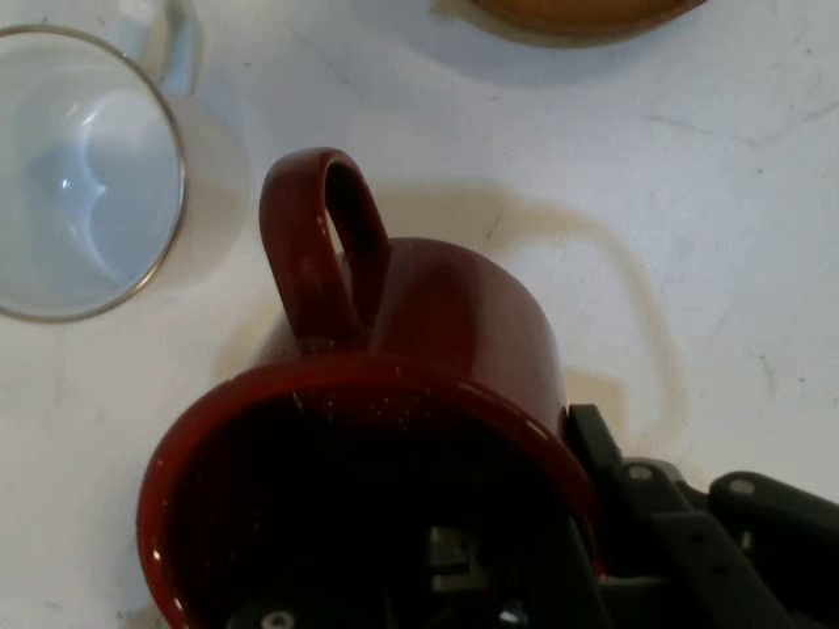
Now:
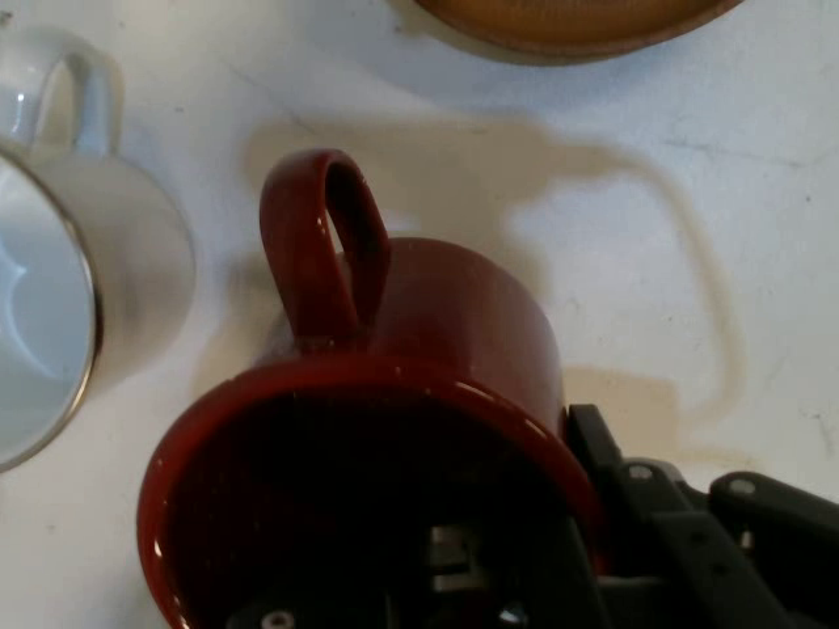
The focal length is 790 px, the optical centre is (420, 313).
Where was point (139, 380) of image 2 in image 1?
[191, 289]
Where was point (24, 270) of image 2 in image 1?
[103, 189]
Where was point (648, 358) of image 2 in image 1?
[620, 298]
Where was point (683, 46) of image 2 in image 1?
[664, 40]
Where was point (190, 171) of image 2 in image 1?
[252, 114]
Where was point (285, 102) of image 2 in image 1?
[335, 64]
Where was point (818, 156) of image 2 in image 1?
[770, 137]
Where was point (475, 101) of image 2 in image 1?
[491, 73]
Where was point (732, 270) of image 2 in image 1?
[694, 228]
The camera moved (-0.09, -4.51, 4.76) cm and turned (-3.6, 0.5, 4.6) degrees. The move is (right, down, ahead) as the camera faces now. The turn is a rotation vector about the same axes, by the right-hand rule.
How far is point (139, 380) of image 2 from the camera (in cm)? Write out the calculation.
Match in image 1: (191, 289)
Lens distortion: small
Without the rotation = (191, 289) rotated by (3.6, -0.5, -4.6) degrees = (180, 258)
Parallax in y = 258 - 380 = -122 px
Pixels from centre = 258 - 313 = -55 px
Depth = (focal length · move down - pixels from centre · move ahead) / parallax = (790 · (-4.51) - (-55) · 4.76) / (-122) = (-3562.9 - (-261.8)) / (-122) = -3301.1 / (-122) = 27.1 cm
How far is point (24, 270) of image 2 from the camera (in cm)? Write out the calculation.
Match in image 1: (103, 189)
Lens distortion: small
Without the rotation = (103, 189) rotated by (3.6, -0.5, -4.6) degrees = (80, 164)
Parallax in y = 164 - 270 = -106 px
Pixels from centre = 164 - 313 = -149 px
Depth = (focal length · move down - pixels from centre · move ahead) / parallax = (790 · (-4.51) - (-149) · 4.76) / (-106) = (-3562.9 - (-709.24)) / (-106) = -2853.66 / (-106) = 26.9 cm
